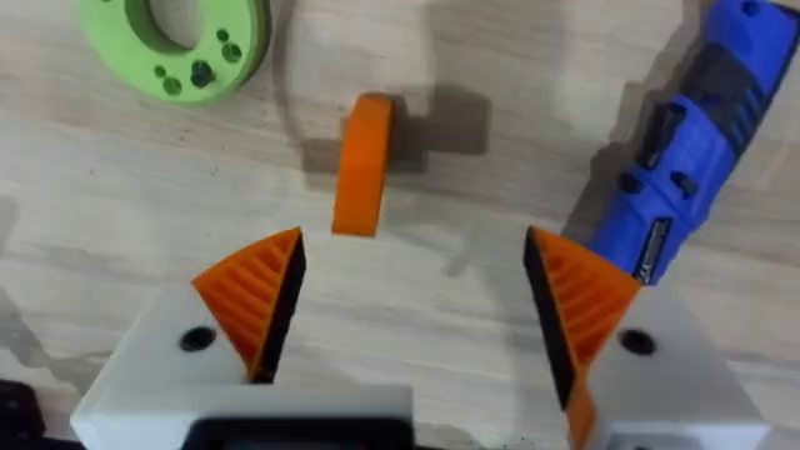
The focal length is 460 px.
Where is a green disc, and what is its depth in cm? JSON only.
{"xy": [179, 74], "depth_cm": 23.5}
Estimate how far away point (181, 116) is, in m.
0.267
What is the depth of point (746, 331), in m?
0.335
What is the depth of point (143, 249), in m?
0.313
